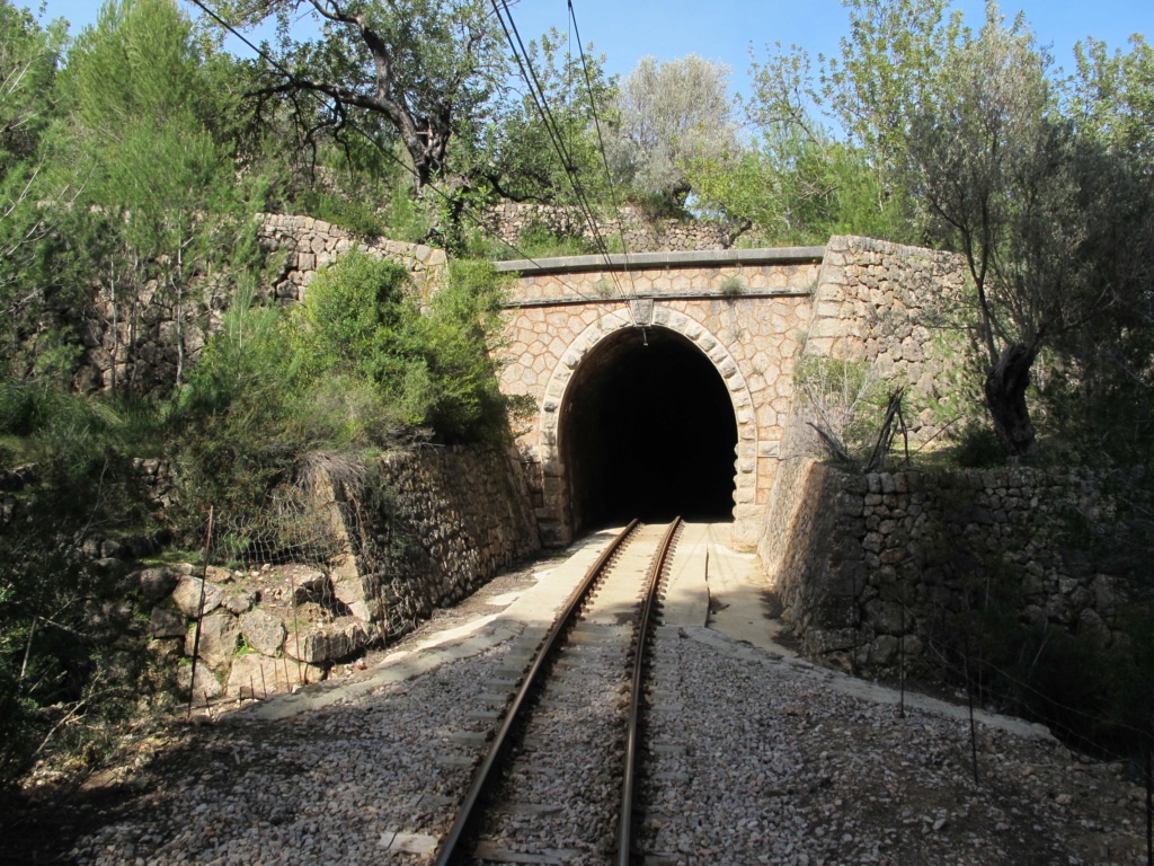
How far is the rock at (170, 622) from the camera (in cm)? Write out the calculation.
Opposite edges: (149, 622), (185, 622)
Actual size ≈ 27.8 cm
Apparent size = 185 - 149 = 36 px
Focal length ≈ 850 px
Distance from the camera = focal length · actual size / apparent size = 850 · 27.8 / 36 = 656.4 cm
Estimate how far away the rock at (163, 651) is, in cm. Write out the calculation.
Opposite edges: (146, 648), (183, 648)
Actual size ≈ 28.1 cm
Apparent size = 183 - 146 = 37 px
Distance from the camera = focal length · actual size / apparent size = 850 · 28.1 / 37 = 645.5 cm
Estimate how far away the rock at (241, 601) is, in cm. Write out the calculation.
Opposite edges: (224, 606), (257, 593)
Actual size ≈ 28.6 cm
Apparent size = √((257 - 224)² + (606 - 593)²) = 35 px
Distance from the camera = focal length · actual size / apparent size = 850 · 28.6 / 35 = 694.6 cm
